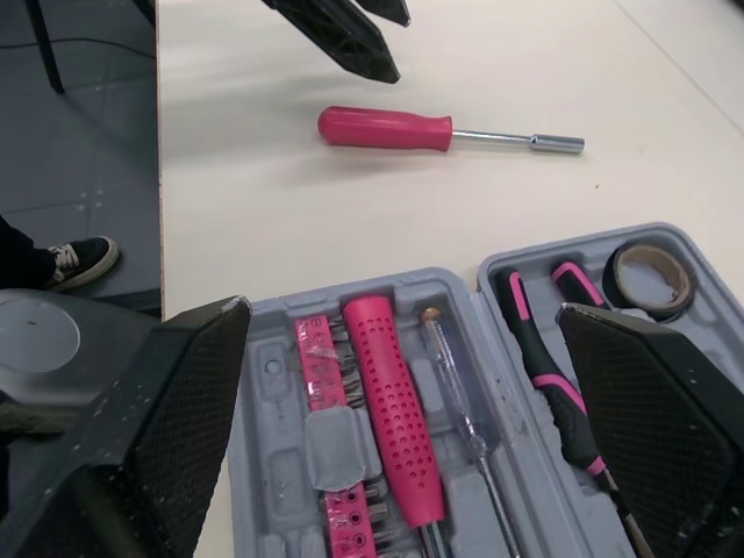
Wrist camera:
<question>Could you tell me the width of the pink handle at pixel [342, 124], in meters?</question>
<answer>Something like 0.022 meters.</answer>
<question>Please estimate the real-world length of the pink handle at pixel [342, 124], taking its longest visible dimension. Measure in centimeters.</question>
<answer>It comes to about 8.6 centimeters.</answer>
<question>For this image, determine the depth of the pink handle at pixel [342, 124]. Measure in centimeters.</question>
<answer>29.1 centimeters from the camera.</answer>
